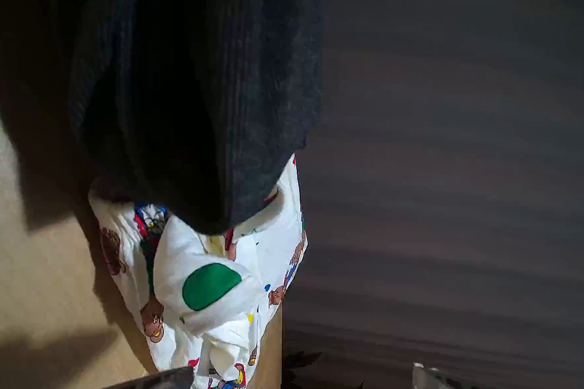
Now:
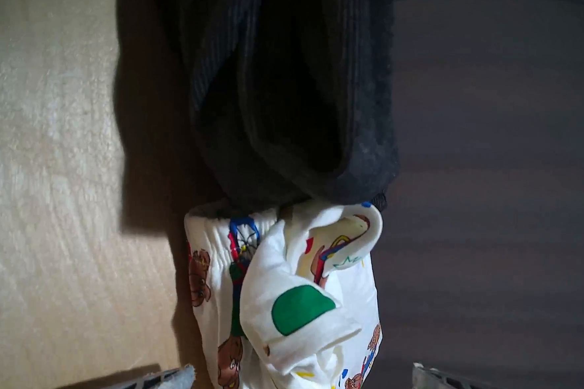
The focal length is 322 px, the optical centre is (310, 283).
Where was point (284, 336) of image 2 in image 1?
[196, 311]
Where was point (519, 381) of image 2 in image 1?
[436, 269]
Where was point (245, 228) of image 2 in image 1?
[150, 207]
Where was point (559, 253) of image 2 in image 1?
[492, 156]
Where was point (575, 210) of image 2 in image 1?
[517, 115]
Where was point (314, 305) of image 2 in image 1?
[221, 284]
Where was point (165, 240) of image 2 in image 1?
[73, 218]
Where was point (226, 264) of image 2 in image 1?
[136, 242]
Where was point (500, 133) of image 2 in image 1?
[455, 22]
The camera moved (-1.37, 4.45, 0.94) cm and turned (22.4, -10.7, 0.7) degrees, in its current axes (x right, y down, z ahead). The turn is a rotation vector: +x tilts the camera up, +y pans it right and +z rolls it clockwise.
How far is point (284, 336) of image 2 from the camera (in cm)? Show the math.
In image 1: (196, 311)
Lens distortion: small
Corrected for the turn = (196, 311) rotated by (-22.4, 10.7, -0.7) degrees = (253, 446)
Disparity in y = 446 - 336 = 110 px
Pixels from centre = 446 - 283 = 163 px
Depth = (focal length · move down - pixels from centre · move ahead) / disparity = (322 · 4.45 - 163 · 0.94) / 110 = (1432.9 - 153.22) / 110 = 1279.68 / 110 = 11.6 cm
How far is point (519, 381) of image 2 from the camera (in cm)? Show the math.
In image 1: (436, 269)
Lens distortion: too large to triangulate
Depth by eye ≈ 88.5 cm
